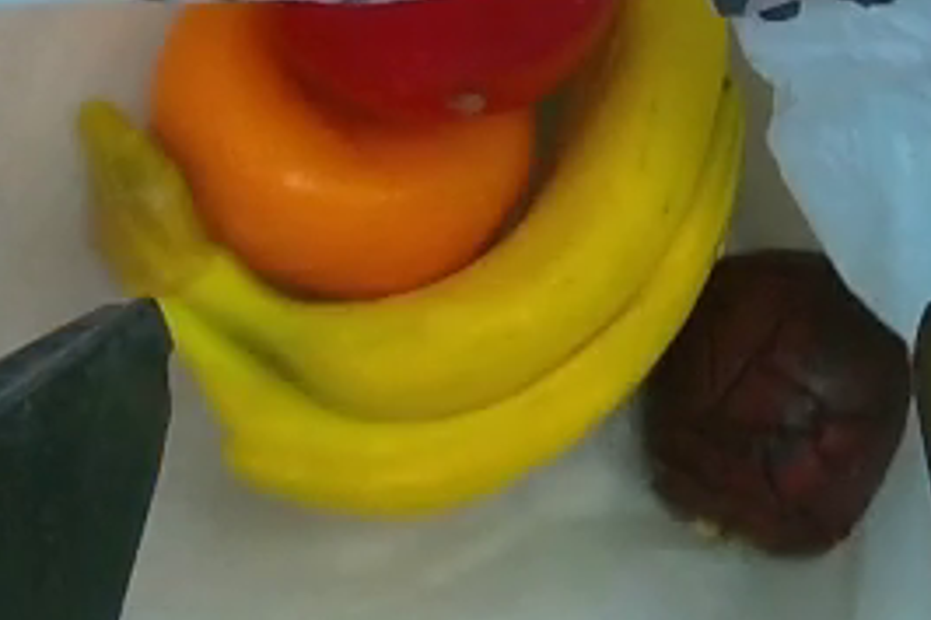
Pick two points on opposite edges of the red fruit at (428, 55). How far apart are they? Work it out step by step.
True size ≈ 6.4 cm
Edge pixels: (287, 68), (601, 41)
Apparent size = sqrt((601 - 287)^2 + (68 - 41)^2) = 315 px
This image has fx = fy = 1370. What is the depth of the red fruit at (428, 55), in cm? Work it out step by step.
Depth = focal length * true size / apparent size = 1370 * 6.4 / 315 = 27.8 cm
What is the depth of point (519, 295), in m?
0.273
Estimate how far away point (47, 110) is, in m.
0.332
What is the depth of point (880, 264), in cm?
24.2
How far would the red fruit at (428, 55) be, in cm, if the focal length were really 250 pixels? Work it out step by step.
Depth = focal length * true size / apparent size = 250 * 6.4 / 315 = 5.1 cm
